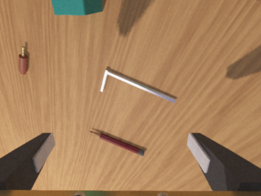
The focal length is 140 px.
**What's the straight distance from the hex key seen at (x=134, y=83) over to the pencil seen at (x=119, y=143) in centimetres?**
Approximately 10.4 cm.

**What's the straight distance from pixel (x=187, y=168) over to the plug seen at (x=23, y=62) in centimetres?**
Approximately 26.0 cm.

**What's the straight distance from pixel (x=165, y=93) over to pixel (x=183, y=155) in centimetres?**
Approximately 9.7 cm.

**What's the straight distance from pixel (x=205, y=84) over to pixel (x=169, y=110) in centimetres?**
Approximately 4.4 cm.

